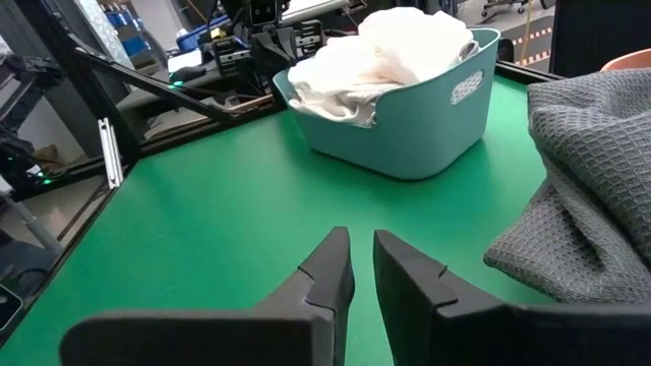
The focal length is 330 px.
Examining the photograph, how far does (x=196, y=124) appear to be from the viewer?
30.37 inches

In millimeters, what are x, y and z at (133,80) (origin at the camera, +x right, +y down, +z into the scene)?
(-391, -208, 651)

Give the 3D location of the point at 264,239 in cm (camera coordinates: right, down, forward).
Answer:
(-7.3, 6.1, 37.1)

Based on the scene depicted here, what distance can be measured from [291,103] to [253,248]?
208 millimetres

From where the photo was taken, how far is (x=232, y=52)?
0.514 m

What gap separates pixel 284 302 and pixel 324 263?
1.8 centimetres

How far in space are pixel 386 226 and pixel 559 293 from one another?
19.4 cm

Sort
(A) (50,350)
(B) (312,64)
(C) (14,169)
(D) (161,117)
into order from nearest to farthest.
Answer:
(A) (50,350) < (B) (312,64) < (C) (14,169) < (D) (161,117)

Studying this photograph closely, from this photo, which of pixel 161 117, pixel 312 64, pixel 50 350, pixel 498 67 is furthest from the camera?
pixel 161 117

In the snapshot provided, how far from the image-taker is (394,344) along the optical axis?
3.28 inches

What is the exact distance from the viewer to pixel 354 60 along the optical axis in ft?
1.254

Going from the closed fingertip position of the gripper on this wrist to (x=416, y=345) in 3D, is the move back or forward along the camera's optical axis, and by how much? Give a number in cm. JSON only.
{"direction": "back", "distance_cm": 4.1}

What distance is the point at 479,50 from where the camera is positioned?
321mm

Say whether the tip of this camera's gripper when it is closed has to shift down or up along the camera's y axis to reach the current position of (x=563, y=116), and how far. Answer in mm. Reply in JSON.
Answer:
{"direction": "up", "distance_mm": 52}

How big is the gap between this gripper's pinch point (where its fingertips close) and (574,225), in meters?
0.112

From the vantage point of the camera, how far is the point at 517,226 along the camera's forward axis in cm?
17.1

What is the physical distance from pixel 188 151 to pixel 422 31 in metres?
0.535

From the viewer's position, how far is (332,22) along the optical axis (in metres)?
1.060

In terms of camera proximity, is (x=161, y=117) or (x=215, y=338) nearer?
(x=215, y=338)

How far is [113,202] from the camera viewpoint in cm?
57.7

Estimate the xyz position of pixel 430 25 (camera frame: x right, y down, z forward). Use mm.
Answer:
(106, -166, 342)

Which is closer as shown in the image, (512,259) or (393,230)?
(512,259)

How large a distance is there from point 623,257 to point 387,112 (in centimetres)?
22.6

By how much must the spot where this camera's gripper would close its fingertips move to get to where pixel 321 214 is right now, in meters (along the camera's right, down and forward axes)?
(-0.019, 0.015, 0.272)

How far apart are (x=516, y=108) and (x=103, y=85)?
0.748m

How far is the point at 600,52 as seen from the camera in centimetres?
159.7

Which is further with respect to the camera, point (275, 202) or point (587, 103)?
point (275, 202)
